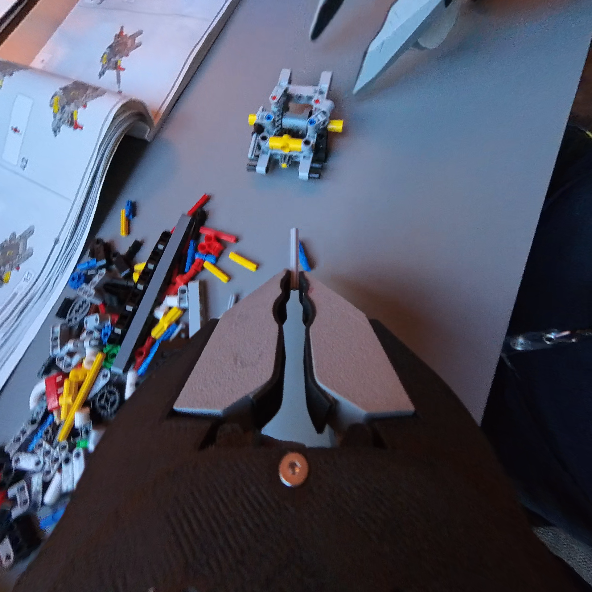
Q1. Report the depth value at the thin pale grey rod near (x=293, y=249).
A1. 14.3 cm

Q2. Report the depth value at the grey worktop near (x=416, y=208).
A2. 17.4 cm

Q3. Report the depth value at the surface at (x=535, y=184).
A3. 16.7 cm

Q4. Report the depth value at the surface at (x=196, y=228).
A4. 19.0 cm

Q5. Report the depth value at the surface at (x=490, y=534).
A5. 4.2 cm

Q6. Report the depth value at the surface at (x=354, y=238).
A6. 17.5 cm

